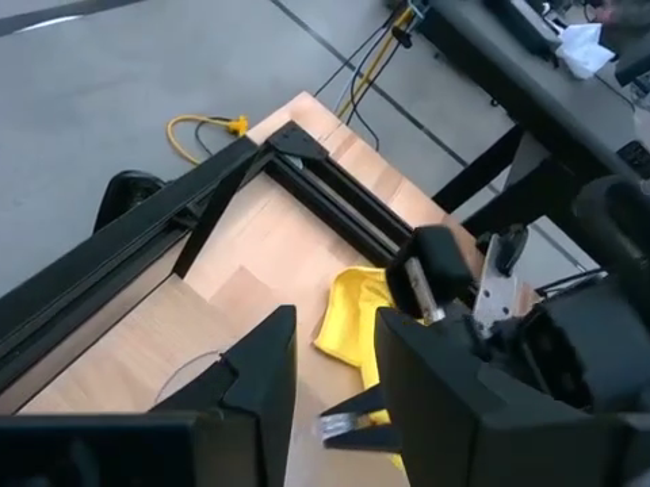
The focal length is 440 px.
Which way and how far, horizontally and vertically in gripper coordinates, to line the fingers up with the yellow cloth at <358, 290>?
1.8 inches to the right, then 5.0 inches down
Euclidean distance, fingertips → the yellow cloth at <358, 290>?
Approximately 12.5 inches
